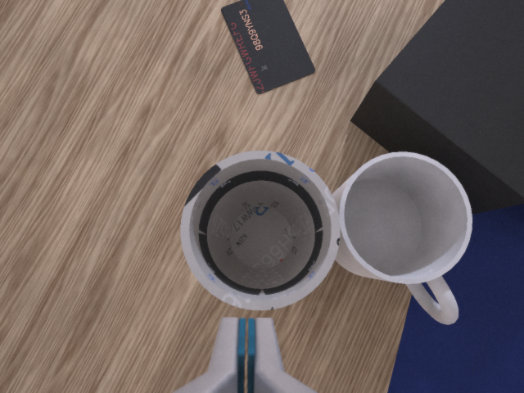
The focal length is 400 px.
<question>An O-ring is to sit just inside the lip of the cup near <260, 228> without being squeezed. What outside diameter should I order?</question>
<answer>~8 centimeters</answer>
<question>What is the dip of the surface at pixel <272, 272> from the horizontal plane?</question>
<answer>~73 deg</answer>
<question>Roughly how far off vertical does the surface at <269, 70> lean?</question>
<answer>~90 deg</answer>
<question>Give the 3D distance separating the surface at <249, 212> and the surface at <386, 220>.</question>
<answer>~11 centimeters</answer>
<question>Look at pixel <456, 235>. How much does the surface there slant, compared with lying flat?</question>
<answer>~90 deg</answer>
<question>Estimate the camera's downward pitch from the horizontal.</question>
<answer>~81 deg</answer>
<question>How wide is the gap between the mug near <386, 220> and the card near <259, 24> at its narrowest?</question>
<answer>~10 centimeters</answer>
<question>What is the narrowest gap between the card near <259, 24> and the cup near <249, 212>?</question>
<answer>~9 centimeters</answer>
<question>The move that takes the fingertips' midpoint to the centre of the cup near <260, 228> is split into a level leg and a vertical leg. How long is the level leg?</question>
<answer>~4 centimeters</answer>
